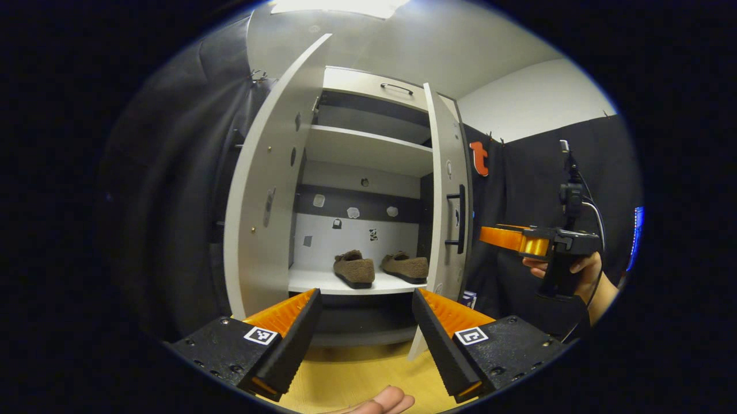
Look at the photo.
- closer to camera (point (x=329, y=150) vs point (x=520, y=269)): point (x=329, y=150)
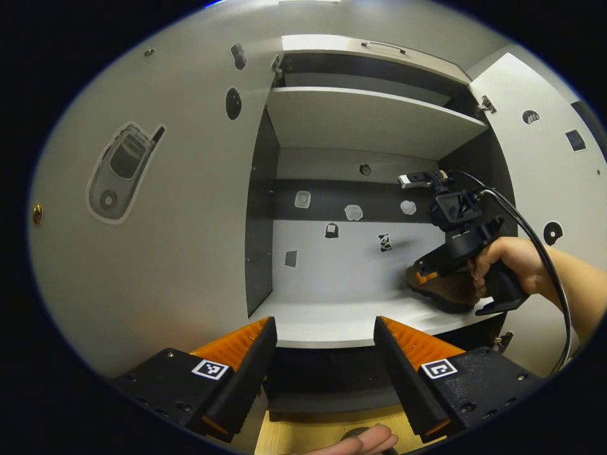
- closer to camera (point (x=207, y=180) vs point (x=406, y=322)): point (x=207, y=180)
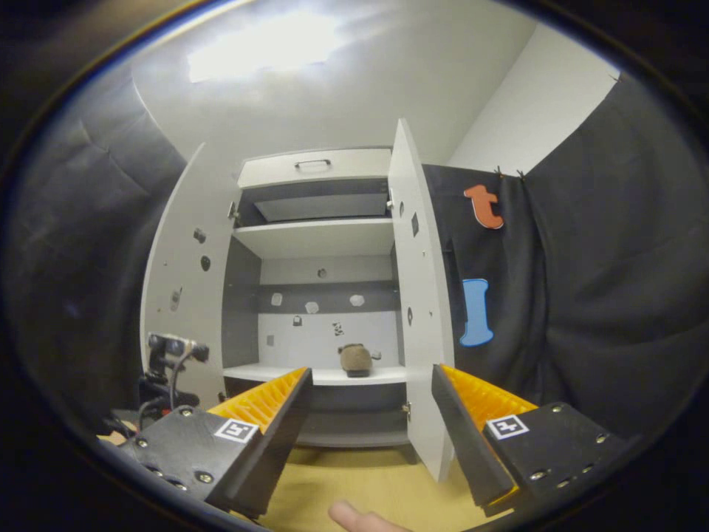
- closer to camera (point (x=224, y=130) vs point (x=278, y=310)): point (x=278, y=310)
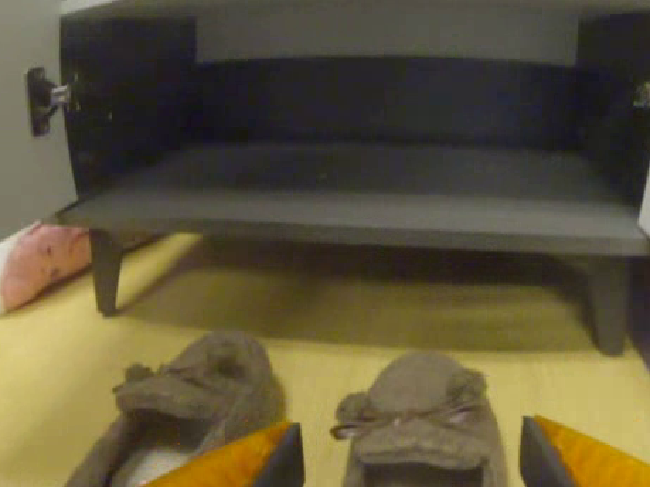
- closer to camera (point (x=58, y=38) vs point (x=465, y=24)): point (x=58, y=38)
